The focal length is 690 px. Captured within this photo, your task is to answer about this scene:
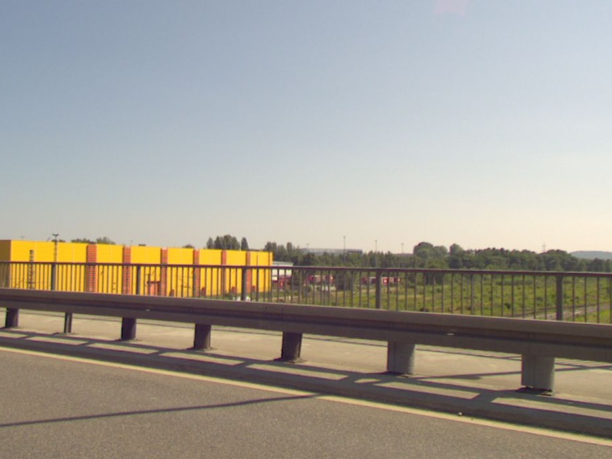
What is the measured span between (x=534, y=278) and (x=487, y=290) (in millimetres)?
673

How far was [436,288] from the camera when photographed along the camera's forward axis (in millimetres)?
9804

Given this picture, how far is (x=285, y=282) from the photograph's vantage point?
439 inches

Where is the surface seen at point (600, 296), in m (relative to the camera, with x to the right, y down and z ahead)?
(3.45, 0.78, 8.66)

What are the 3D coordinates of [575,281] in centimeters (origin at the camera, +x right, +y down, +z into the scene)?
(325, 62, 888)

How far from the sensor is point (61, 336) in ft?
33.9

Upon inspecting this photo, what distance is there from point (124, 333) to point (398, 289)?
14.7ft

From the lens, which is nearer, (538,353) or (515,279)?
(538,353)

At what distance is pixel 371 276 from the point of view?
1038cm

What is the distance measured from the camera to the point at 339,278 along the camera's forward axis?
10.7 meters

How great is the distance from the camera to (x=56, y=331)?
1116cm

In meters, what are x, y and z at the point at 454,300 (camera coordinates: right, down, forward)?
(2.00, 0.94, 9.71)

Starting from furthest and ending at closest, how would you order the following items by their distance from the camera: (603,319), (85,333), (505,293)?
(85,333)
(505,293)
(603,319)

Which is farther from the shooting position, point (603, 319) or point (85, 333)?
point (85, 333)

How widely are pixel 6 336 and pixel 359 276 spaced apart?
18.2 ft

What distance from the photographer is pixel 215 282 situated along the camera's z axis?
11808mm

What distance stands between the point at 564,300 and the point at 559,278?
0.27m

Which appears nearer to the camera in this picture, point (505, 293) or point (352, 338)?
point (352, 338)

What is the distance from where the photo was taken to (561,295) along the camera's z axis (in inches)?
359

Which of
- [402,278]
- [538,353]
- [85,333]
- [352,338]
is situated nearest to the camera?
[538,353]

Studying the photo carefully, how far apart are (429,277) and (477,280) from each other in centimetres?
65

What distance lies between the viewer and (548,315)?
9017 millimetres

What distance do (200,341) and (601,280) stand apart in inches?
210
